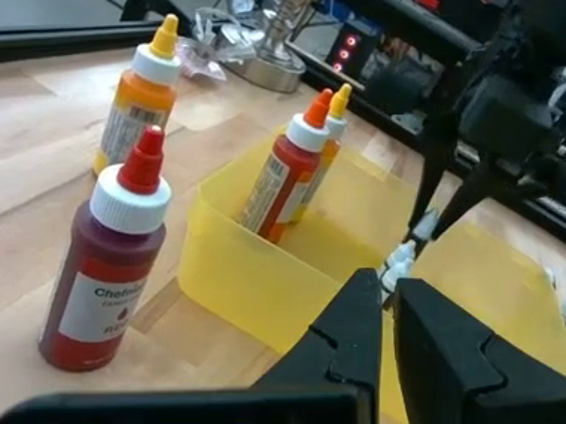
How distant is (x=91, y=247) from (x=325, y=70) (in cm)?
68.9

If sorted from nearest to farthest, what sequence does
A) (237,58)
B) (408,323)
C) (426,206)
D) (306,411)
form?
(306,411)
(408,323)
(426,206)
(237,58)

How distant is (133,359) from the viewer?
0.260 m

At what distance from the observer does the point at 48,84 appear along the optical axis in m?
0.433

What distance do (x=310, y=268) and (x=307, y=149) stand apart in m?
0.105

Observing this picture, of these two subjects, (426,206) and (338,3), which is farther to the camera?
(338,3)

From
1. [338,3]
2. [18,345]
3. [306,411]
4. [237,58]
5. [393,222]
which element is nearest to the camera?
[306,411]

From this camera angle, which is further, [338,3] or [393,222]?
[338,3]

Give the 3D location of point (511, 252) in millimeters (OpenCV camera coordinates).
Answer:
(202, 36, 403)

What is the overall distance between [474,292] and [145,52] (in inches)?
12.73

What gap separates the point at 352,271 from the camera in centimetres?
41.0

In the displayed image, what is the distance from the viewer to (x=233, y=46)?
665 mm

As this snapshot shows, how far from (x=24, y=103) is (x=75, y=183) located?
98 millimetres

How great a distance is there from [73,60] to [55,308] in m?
0.338

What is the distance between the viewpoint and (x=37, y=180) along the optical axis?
0.337 m

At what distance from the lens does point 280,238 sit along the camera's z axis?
0.410 metres

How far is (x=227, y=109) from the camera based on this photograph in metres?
0.569

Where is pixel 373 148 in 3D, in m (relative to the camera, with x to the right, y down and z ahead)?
(0.134, -0.094, 0.699)

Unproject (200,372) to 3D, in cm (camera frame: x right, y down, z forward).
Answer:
(-4.3, 8.7, 26.8)

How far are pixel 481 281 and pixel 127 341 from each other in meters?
0.296

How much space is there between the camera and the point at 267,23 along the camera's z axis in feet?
2.214

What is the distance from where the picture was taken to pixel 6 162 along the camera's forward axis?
33.8 centimetres

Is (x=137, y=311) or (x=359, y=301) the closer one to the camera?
(x=359, y=301)
